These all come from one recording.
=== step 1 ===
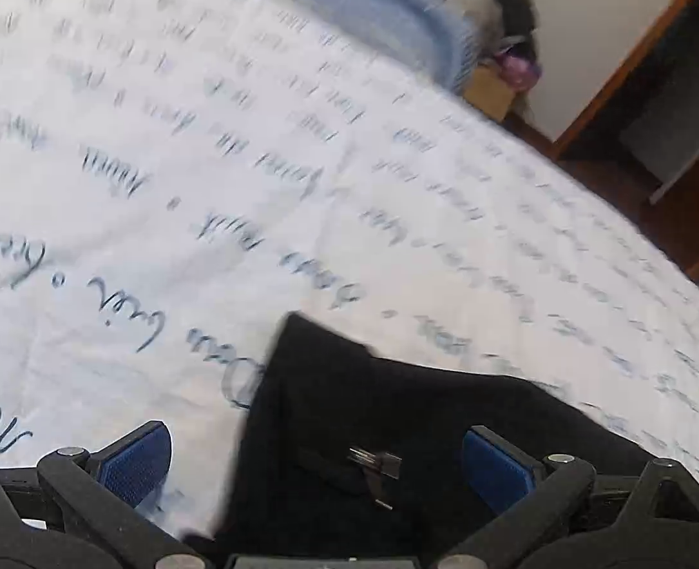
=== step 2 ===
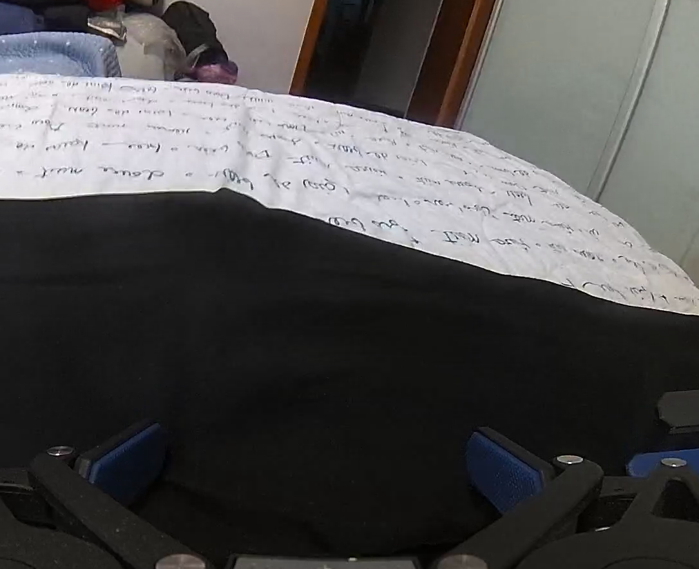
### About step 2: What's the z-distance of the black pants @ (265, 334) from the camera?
19.6 centimetres.

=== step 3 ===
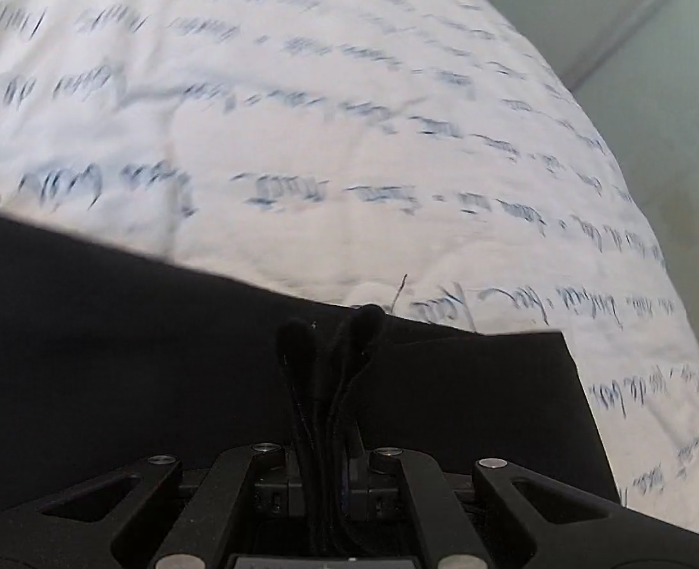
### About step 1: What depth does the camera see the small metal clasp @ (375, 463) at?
16.5 centimetres.

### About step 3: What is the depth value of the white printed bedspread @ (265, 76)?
24.4 centimetres.

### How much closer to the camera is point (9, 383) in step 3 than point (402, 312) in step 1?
13.4 centimetres.

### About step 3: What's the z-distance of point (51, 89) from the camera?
17.5 centimetres.

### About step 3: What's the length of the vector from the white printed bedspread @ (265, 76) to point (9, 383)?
20.0 centimetres.

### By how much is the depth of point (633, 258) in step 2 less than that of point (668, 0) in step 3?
9.7 centimetres.

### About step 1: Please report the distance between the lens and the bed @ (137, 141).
23.4 centimetres.

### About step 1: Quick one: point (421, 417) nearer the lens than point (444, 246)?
Yes.

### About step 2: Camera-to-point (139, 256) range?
21.4 centimetres.

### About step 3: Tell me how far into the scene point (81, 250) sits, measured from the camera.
14.5 centimetres.

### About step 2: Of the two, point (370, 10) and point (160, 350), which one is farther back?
Point (370, 10).

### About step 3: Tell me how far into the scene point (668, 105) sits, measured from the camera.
60.8 centimetres.

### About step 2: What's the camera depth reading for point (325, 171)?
40.5 centimetres.

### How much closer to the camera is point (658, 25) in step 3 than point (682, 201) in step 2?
16.0 centimetres.

